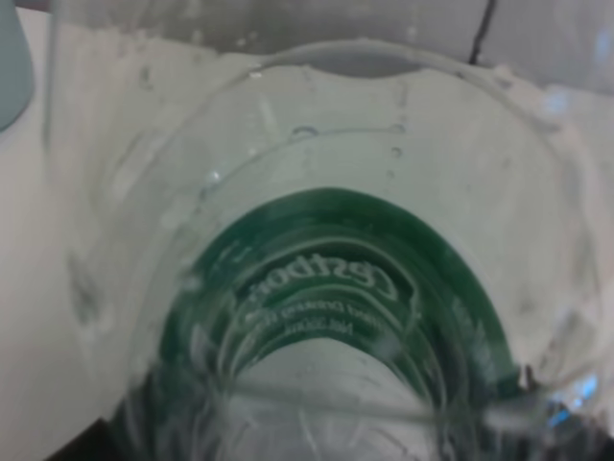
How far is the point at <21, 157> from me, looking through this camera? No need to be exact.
9 inches.
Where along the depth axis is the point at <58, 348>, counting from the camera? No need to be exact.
7 inches.
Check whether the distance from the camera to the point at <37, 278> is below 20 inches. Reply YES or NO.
YES.
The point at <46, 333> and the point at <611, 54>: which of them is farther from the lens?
The point at <611, 54>.
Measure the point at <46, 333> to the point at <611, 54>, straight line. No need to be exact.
11 inches.
